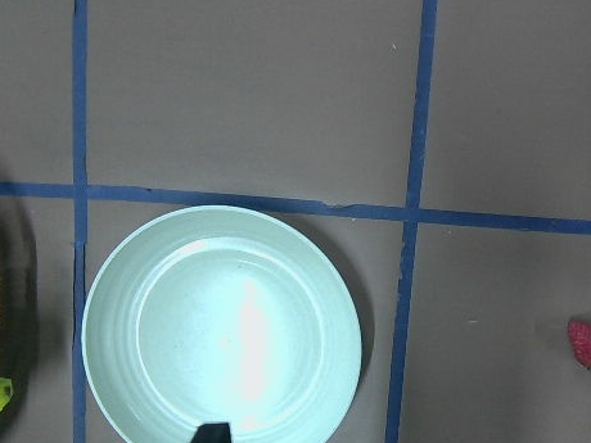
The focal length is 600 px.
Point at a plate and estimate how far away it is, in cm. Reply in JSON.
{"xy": [220, 316], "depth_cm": 43.3}
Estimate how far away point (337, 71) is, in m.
0.41
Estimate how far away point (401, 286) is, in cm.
43.0
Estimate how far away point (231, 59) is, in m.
0.41
